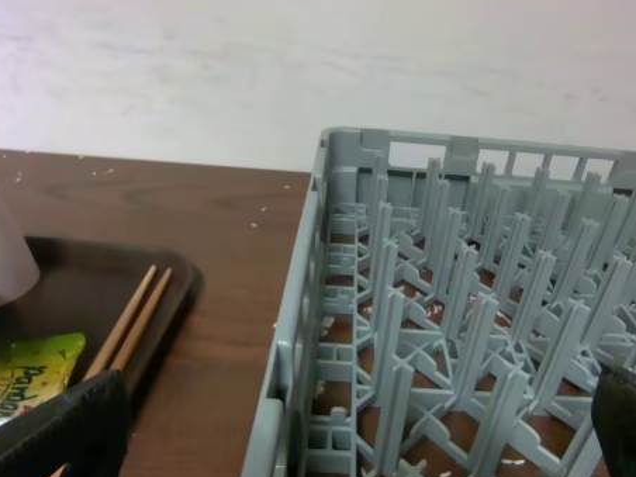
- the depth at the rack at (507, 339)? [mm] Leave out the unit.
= 336
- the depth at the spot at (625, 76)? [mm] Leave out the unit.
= 506
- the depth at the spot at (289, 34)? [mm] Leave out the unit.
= 528
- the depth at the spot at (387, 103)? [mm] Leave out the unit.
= 554
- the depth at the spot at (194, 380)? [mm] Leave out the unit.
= 308
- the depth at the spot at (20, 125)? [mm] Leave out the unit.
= 619
